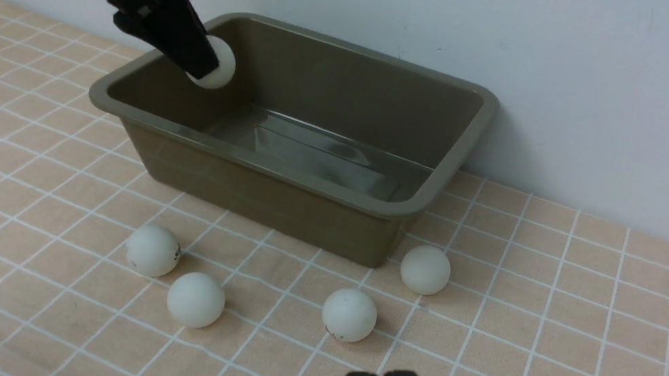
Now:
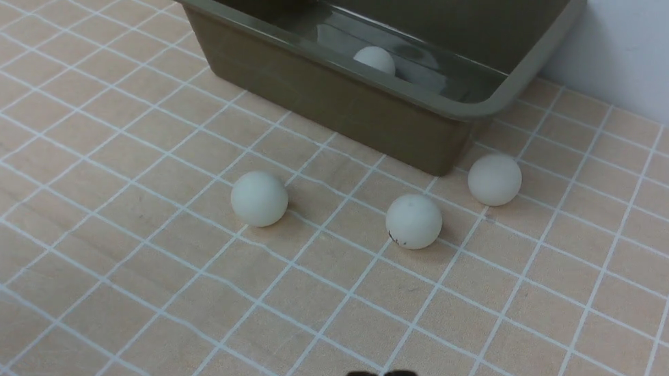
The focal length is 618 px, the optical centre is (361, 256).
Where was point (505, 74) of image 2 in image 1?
[430, 170]
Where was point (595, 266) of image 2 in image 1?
[524, 349]
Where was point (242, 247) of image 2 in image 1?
[179, 350]
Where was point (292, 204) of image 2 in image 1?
[229, 303]
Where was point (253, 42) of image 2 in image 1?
[188, 150]
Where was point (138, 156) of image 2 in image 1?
[74, 262]
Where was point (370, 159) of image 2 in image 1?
[307, 254]
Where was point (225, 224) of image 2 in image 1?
[162, 327]
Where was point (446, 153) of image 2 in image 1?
[378, 247]
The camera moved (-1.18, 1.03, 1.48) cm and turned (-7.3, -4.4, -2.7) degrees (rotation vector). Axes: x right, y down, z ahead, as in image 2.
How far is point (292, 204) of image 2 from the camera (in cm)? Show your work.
Match in image 1: (229, 303)
Lens distortion: small
Without the rotation = (229, 303) rotated by (7.3, 4.4, 2.7) degrees = (278, 219)
Disparity in y = 219 - 204 = 15 px
Pixels from centre = 219 - 256 = -37 px
Depth = (focal length · move down - pixels from centre · move ahead) / disparity = (618 · 1.03 - (-37) · 1.48) / 15 = (636.54 - (-54.76)) / 15 = 691.3 / 15 = 46.1 cm
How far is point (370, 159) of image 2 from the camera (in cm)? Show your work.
Match in image 1: (307, 254)
Lens distortion: small
Without the rotation = (307, 254) rotated by (7.3, 4.4, 2.7) degrees = (356, 174)
Disparity in y = 174 - 159 = 15 px
Pixels from centre = 174 - 256 = -82 px
Depth = (focal length · move down - pixels from centre · move ahead) / disparity = (618 · 1.03 - (-82) · 1.48) / 15 = (636.54 - (-121.36)) / 15 = 757.9 / 15 = 50.5 cm
